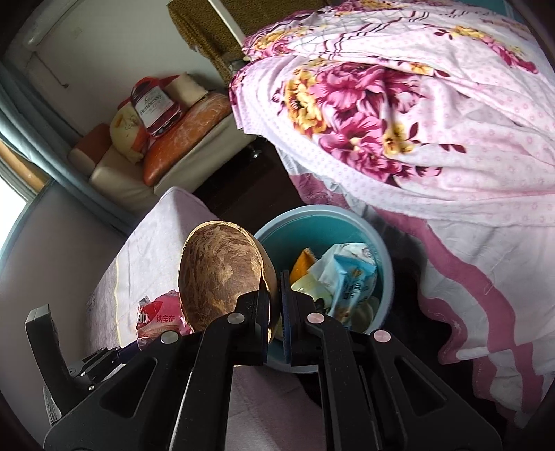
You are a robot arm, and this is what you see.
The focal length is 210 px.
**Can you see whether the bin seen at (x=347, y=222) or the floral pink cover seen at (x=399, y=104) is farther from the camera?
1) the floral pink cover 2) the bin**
2

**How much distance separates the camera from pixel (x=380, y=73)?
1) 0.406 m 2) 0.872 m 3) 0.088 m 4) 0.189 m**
4

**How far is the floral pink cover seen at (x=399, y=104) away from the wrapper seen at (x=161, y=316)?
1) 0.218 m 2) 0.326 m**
2

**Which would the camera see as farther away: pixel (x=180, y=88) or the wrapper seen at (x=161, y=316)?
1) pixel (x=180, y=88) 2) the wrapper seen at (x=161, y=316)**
1

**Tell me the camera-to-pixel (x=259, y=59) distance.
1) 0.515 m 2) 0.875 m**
1

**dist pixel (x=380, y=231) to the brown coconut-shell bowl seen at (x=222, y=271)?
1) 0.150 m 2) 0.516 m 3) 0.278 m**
3

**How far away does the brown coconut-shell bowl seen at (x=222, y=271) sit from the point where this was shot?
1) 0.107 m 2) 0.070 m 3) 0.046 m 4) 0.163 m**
4

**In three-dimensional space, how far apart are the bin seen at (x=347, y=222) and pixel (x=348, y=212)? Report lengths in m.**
0.018 m

